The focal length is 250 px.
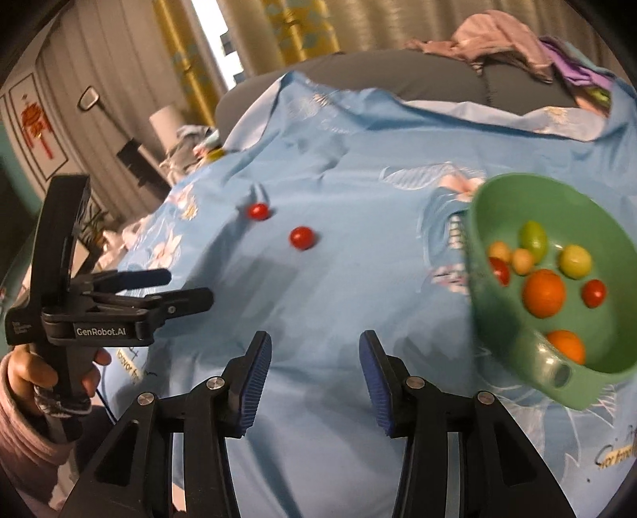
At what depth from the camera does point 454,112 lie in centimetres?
38.4

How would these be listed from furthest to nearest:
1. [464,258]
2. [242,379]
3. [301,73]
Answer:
[301,73]
[464,258]
[242,379]

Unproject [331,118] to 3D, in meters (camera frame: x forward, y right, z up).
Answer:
(0.509, 0.035, 0.374)

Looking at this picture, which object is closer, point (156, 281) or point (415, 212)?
point (156, 281)

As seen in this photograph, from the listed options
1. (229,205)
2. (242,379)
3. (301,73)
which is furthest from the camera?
(301,73)

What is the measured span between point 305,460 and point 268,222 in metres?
0.294

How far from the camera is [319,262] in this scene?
10.34 inches

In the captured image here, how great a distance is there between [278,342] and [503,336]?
0.582ft

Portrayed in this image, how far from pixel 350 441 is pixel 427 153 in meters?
0.424

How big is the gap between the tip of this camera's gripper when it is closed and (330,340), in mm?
73

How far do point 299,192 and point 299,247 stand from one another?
114mm

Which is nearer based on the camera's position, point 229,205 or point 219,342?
point 219,342

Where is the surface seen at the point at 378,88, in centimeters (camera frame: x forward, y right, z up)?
(42.9, 13.8, 42.1)

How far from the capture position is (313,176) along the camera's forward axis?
331mm

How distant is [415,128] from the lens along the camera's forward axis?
0.453 metres

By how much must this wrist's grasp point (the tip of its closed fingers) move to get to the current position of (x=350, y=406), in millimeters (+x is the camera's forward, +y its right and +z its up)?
(18, 21, -53)

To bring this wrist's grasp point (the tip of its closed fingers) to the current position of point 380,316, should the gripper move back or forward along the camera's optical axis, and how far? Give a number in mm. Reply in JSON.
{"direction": "forward", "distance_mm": 71}

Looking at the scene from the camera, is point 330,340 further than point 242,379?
Yes

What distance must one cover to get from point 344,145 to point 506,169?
0.305m

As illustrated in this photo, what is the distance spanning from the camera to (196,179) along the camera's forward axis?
1.656 ft

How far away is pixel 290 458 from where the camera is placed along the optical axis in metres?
0.137

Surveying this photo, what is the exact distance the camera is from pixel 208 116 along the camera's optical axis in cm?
97.5

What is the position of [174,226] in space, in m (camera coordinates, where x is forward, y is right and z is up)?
(0.401, -0.270, 0.088)

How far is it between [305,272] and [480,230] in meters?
0.178

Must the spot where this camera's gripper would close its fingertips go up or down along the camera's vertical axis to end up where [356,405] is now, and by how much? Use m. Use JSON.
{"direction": "down", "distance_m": 0.052}

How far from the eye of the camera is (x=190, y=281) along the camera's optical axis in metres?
0.255

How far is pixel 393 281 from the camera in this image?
8.69 inches
